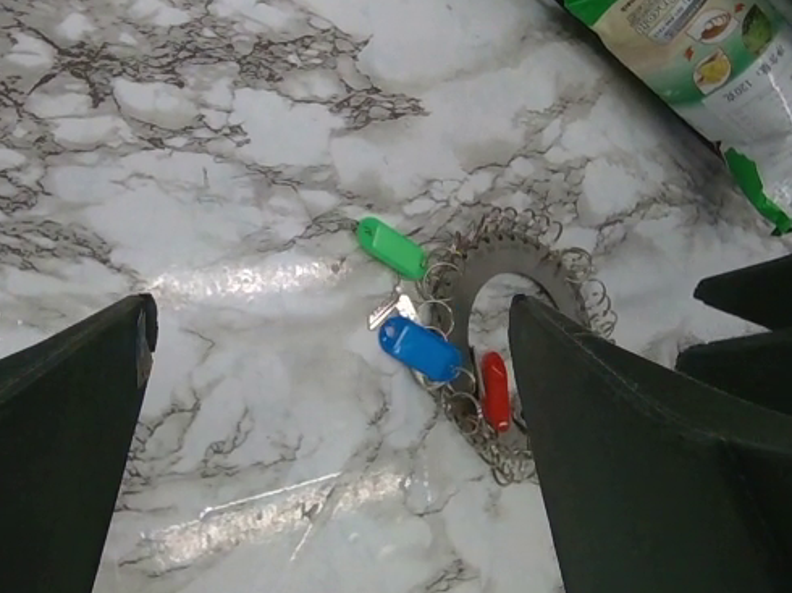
Q1. How much more forward travel do the fingers need to be level with the red key located at 493,369?
A1. 9.5 cm

Q2. Is the fingertip distance to the blue key located at 419,348 shorter than 9 cm?
A2. no

Q3. Does aligning the hand with the green key located at 396,251 involve moving right?
A3. yes

Q4. remaining end effector advance to the green key located at 396,251?
A4. 13.5 cm

Q5. Horizontal alignment with the red key located at 493,369 requires moving which way, left or right?
A5. right

